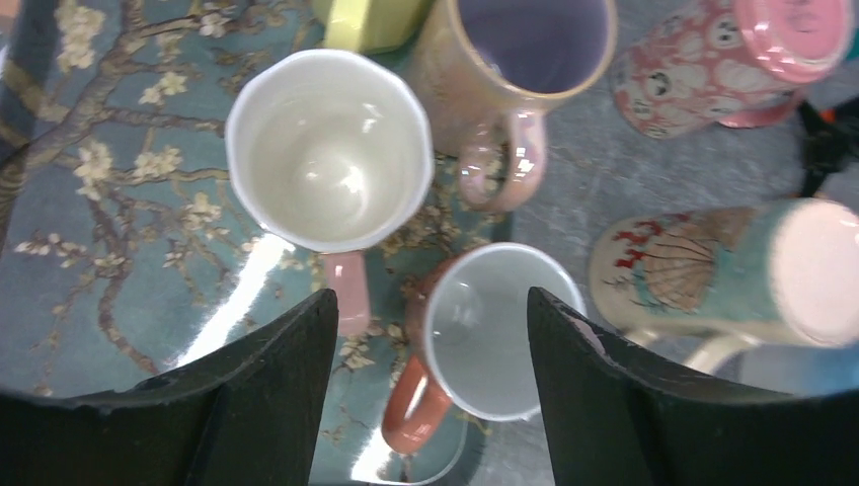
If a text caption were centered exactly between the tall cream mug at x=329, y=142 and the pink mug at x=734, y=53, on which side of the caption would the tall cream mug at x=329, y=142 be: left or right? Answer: Left.
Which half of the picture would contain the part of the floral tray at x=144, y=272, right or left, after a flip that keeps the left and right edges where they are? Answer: Left.
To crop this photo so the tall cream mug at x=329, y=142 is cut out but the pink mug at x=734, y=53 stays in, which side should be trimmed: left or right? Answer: Left.
